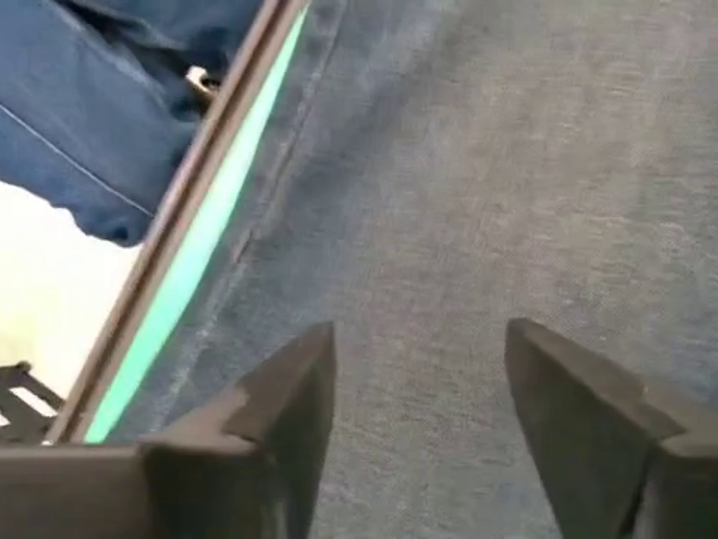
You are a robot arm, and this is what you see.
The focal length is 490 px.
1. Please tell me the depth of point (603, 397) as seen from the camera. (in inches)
It's roughly 2.7in from the lens.
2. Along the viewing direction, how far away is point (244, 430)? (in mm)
Approximately 61mm.
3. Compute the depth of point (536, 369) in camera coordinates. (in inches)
Close to 3.5in.
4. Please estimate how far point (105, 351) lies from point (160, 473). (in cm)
~21.5cm
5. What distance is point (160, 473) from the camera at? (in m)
0.035m, roughly.
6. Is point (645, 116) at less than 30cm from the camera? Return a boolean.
True
